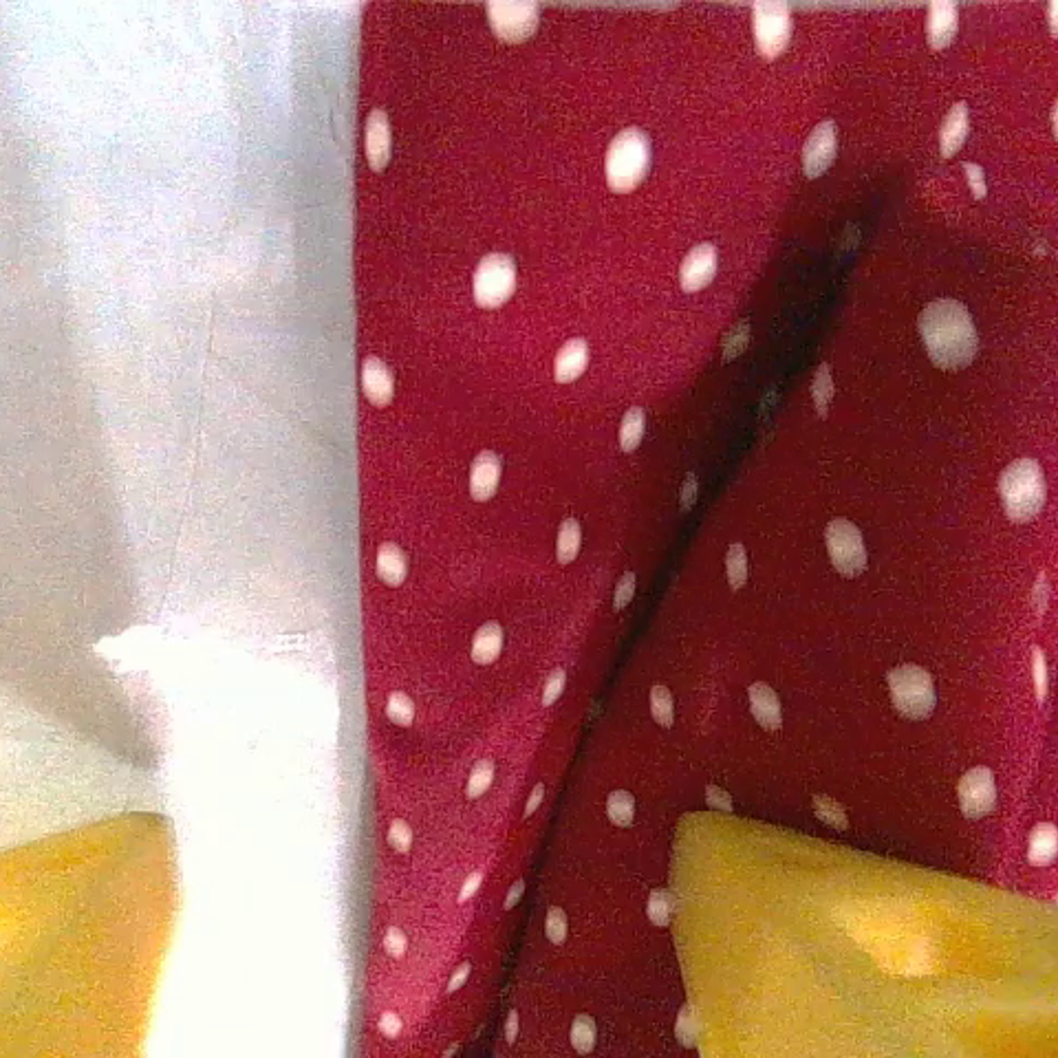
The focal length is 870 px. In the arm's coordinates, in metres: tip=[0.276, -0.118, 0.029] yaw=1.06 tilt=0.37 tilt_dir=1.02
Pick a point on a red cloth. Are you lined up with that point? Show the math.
Red cloth: pixel (810, 534)
Going straight down, the gripper lands at: (398, 808)
Error right in the picture ≈ 0.036 m
Error up in the picture ≈ 0.036 m
Picture right, in the arm's axes = (cos(yaw), sin(yaw)) = (cos(1.06), sin(1.06)) = (0.489, 0.872)
Picture up, in the arm's axes = (-sin(yaw), cos(yaw)) = (-0.872, 0.489)
Move = error right · picture right + error up · picture up = 0.036 · (0.489, 0.872) + 0.036 · (-0.872, 0.489) = (-0.014, 0.049) m
New position = tip + move = (0.276, -0.118) + (-0.014, 0.049) = (0.262, -0.069) m
Distance to move = √((-0.014)² + 0.049²) = 0.051 m
Lined up (within 0.02 m)? 0.051 ≥ 0.02, so no
